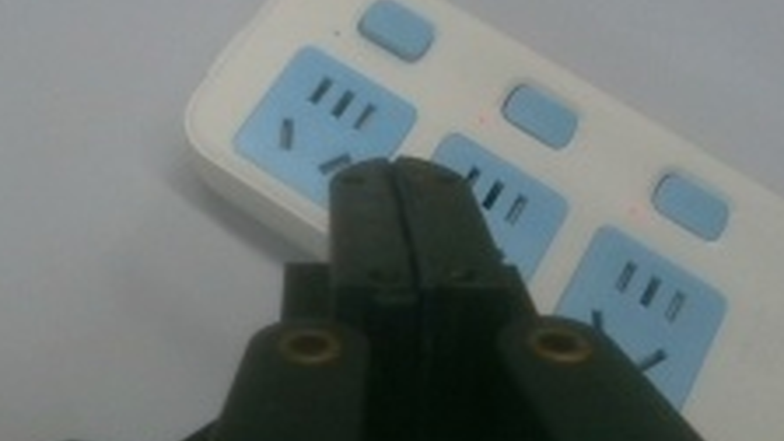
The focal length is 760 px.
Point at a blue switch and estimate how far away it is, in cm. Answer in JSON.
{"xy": [687, 201], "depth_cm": 18.4}
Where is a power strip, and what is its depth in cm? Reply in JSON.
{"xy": [663, 250], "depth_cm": 18.0}
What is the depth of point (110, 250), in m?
0.201
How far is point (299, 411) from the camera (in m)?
0.064
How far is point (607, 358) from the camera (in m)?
0.071
